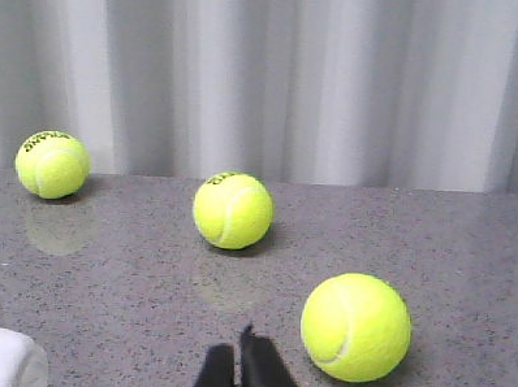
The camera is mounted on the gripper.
(1) Is the tennis ball at (354,318)'s width under 5 cm?
A) No
B) Yes
Solution: A)
(2) Give me the depth of the tennis ball at (354,318).
A) 21.9 cm
B) 63.8 cm
C) 37.4 cm
D) 108.8 cm
Solution: C)
